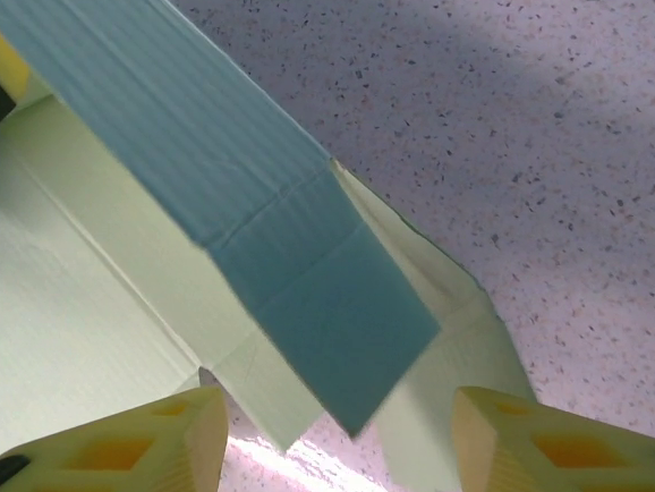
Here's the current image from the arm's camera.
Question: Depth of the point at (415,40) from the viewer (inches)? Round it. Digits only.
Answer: 9

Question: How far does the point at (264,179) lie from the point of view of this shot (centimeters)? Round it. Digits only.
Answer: 9

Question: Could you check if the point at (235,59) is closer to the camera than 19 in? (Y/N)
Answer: Y

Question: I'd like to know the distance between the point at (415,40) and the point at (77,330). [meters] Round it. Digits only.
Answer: 0.21

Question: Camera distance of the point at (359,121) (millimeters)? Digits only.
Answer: 236

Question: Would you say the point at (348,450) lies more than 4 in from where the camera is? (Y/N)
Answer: Y

